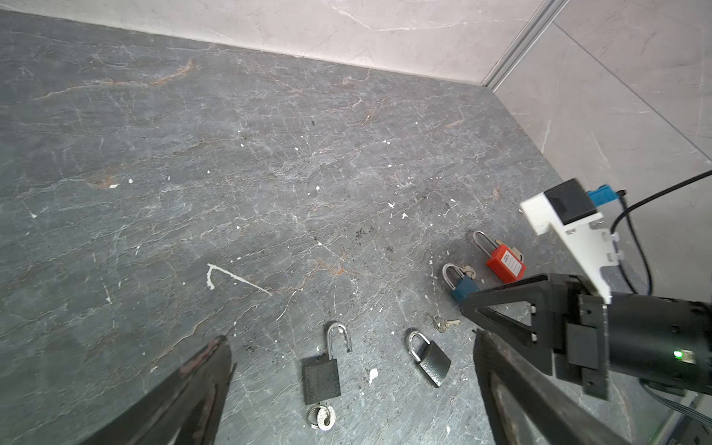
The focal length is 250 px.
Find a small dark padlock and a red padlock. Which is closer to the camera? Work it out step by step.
Small dark padlock: at (436, 362), depth: about 26.5 cm
Red padlock: at (505, 263), depth: about 36.5 cm
Depths: 26.5 < 36.5
Answer: small dark padlock
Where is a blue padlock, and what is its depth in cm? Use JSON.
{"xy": [465, 284], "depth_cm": 33.0}
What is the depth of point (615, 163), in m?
0.568
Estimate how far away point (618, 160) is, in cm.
56.2
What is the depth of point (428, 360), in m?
0.264
